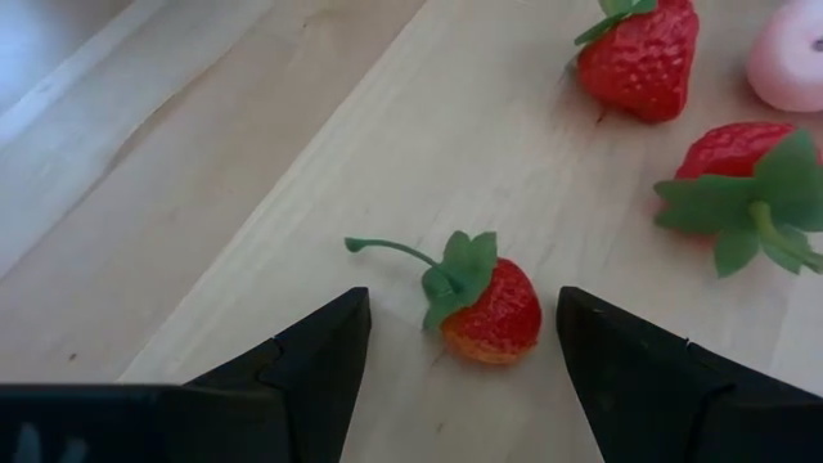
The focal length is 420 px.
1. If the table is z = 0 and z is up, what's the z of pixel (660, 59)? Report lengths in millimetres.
22 mm
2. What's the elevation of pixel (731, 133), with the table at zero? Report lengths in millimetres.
23 mm
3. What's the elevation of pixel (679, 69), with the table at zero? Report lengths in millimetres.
20 mm
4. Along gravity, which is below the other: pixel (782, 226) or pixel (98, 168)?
pixel (98, 168)
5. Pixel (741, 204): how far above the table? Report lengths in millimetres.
21 mm
